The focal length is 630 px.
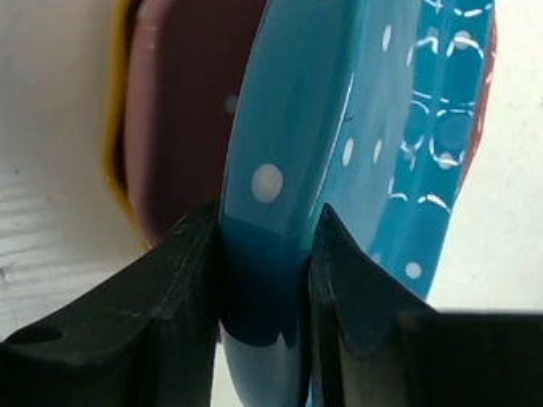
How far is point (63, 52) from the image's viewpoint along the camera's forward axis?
0.19 m

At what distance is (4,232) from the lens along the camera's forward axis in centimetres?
19.8

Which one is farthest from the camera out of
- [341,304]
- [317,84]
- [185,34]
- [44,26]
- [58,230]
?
[58,230]

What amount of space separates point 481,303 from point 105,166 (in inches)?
11.59

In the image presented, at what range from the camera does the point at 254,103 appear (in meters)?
0.12

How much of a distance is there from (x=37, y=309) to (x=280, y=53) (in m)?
0.14

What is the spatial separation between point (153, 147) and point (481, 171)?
255 millimetres

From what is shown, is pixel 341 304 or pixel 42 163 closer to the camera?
pixel 341 304

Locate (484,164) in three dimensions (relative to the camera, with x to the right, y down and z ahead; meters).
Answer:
(0.127, -0.023, 0.372)

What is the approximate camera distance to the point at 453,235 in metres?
0.37

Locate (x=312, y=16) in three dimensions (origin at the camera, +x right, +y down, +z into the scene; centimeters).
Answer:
(0.8, -3.5, 11.6)

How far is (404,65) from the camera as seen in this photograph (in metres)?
0.22

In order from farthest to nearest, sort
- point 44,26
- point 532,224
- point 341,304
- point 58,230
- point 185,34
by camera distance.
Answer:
point 532,224 > point 58,230 > point 44,26 > point 185,34 > point 341,304

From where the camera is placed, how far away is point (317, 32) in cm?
11.5

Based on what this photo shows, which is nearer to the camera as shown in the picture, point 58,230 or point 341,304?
point 341,304

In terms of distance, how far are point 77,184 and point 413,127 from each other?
12.9cm

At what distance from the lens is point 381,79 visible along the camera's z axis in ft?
0.65

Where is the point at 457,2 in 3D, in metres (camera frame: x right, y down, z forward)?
(0.071, -0.077, 0.233)

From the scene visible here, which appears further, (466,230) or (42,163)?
(466,230)

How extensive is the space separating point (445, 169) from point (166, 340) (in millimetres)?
200

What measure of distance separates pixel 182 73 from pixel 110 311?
9.7 cm

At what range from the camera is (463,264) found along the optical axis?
0.39 m

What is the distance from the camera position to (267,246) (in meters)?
0.12
